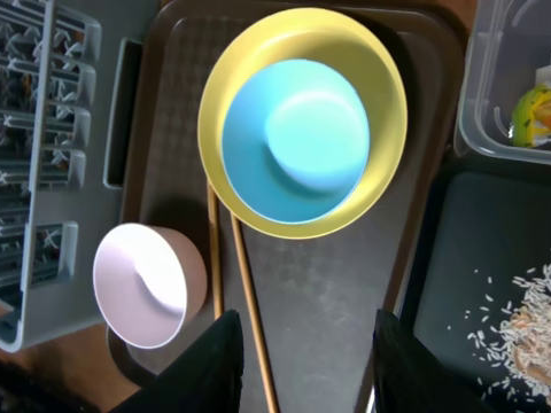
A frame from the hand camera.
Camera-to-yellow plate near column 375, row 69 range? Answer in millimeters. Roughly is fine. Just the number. 279
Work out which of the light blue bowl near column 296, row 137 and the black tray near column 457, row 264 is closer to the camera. black tray
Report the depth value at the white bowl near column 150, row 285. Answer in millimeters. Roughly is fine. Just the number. 409
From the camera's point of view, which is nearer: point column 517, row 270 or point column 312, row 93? point column 517, row 270
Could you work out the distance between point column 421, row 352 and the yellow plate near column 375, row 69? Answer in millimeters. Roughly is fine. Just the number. 253
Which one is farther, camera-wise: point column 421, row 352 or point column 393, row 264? point column 393, row 264
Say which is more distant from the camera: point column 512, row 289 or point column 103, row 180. point column 103, row 180
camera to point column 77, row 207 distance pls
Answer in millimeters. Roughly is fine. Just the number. 374
